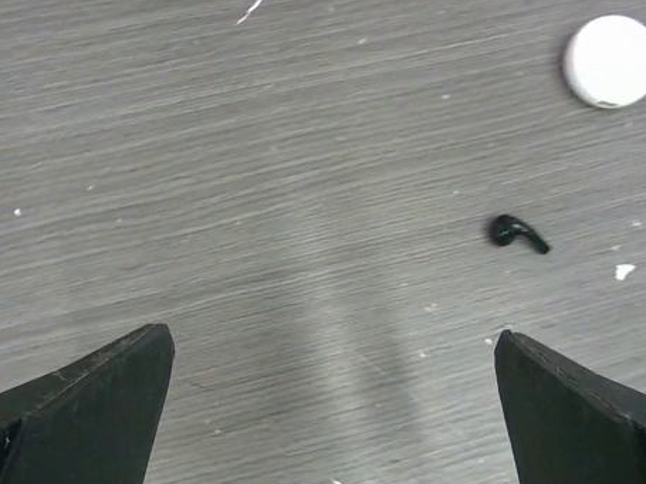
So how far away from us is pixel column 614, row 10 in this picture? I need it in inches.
12.5 inches
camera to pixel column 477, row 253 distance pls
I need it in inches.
11.1 inches
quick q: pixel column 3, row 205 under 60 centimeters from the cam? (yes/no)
yes
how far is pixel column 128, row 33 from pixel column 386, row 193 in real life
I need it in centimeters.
15.9 centimeters
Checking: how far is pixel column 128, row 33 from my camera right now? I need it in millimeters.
299 millimeters
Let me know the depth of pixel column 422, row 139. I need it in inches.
11.6 inches
